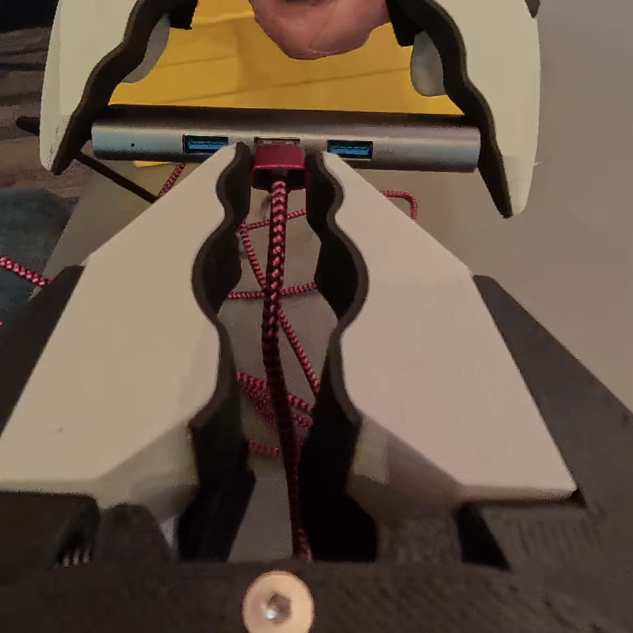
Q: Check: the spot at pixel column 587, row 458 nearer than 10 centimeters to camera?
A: yes
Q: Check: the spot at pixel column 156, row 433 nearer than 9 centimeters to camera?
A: yes
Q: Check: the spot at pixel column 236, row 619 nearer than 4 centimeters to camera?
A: no
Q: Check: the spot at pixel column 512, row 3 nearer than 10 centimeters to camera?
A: no
